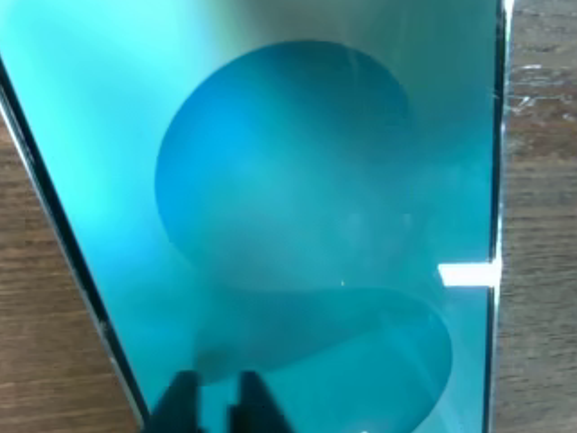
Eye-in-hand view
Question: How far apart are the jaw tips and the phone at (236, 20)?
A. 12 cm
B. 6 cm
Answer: B

